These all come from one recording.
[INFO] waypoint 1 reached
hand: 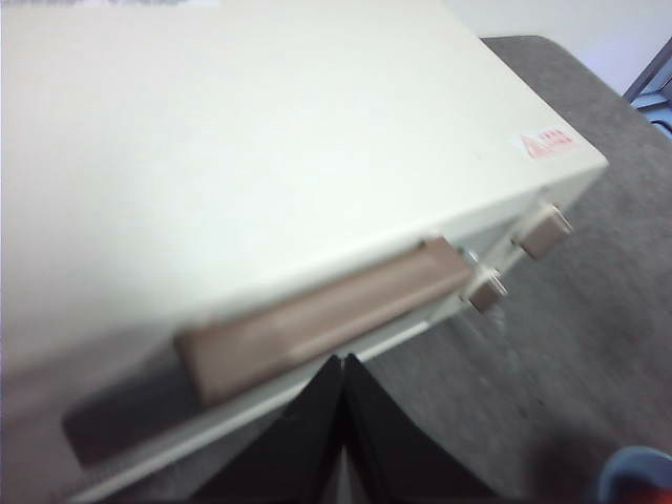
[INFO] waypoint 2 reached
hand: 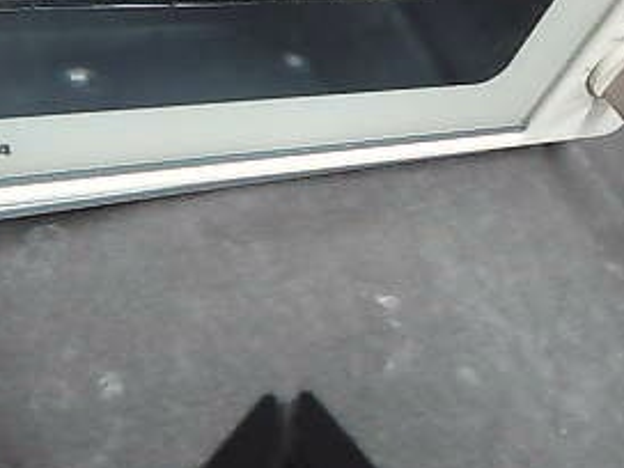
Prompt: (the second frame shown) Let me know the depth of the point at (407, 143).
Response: 44.9 centimetres.

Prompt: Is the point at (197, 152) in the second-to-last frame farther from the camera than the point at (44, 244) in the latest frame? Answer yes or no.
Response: No.

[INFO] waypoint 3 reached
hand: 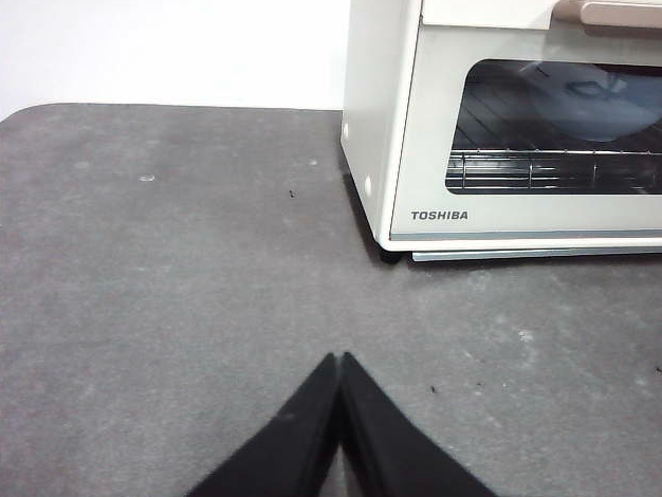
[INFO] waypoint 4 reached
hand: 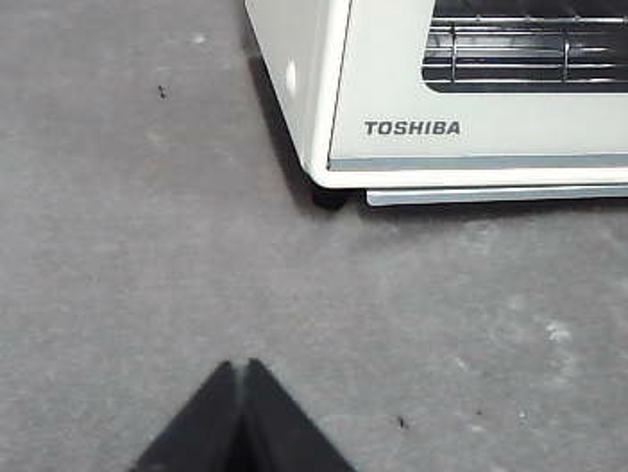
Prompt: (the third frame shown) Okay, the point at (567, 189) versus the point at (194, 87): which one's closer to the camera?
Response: The point at (567, 189).

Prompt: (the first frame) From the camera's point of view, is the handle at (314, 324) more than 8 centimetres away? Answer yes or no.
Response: Yes.

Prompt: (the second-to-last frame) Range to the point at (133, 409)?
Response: 25.1 centimetres.

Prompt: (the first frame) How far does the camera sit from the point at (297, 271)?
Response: 18.4 centimetres.

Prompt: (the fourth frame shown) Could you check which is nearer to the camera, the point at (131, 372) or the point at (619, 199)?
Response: The point at (131, 372).

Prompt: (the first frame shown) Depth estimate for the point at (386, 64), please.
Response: 29.8 centimetres.

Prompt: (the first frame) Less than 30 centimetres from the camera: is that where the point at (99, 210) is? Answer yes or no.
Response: Yes.

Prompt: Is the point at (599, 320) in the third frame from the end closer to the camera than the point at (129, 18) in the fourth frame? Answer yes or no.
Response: Yes.

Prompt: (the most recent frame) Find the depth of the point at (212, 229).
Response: 35.8 centimetres.

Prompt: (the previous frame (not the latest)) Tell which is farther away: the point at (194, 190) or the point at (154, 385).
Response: The point at (194, 190).

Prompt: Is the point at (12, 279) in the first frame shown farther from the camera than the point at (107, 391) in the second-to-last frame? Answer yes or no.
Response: No.

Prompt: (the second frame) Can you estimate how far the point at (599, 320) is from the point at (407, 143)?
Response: 12.0 centimetres.

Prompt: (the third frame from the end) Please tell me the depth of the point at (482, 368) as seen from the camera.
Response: 43.4 centimetres.

